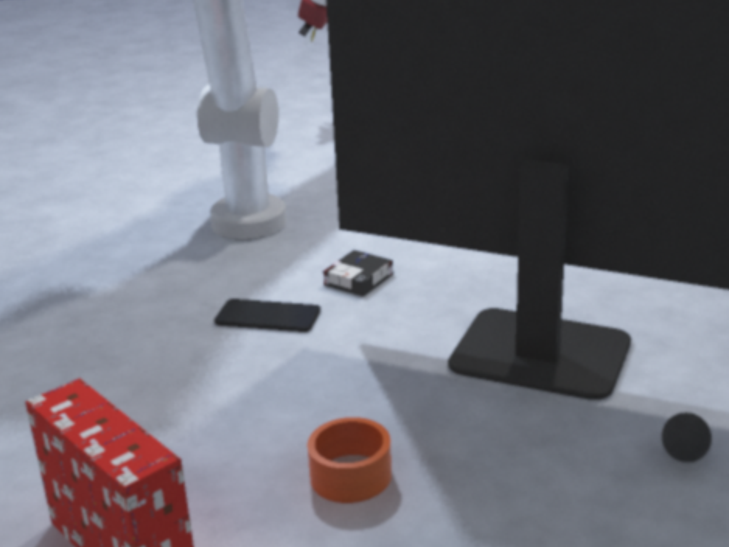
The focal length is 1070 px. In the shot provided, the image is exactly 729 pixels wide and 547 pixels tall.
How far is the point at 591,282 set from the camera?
5.218 ft

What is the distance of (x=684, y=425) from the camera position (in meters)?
1.180

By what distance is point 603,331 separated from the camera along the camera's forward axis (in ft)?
4.741

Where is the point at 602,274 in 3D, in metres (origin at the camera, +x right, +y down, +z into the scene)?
(0.363, 0.002, 1.610)

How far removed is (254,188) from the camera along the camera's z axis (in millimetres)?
1752

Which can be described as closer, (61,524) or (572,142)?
(61,524)

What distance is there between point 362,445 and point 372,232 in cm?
31.9

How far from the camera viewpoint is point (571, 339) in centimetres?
143.2

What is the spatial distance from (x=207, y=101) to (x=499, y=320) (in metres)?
0.585

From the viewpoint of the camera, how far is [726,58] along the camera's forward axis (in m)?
1.143

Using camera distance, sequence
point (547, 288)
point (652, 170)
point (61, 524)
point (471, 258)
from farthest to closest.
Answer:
point (471, 258) → point (547, 288) → point (652, 170) → point (61, 524)

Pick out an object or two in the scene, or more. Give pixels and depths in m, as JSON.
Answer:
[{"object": "ball", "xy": [686, 437], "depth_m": 1.174}, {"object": "phone", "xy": [268, 314], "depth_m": 1.532}, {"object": "monitor", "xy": [566, 143], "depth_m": 1.266}, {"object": "box", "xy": [358, 272], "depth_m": 1.593}]

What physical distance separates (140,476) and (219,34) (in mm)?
812

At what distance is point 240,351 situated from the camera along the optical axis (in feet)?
4.803

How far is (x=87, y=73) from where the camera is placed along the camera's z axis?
2595 mm

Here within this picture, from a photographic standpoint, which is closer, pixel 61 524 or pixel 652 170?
pixel 61 524

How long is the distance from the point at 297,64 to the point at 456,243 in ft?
4.395

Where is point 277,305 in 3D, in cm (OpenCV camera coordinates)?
(-12.4, 4.5, 155.5)
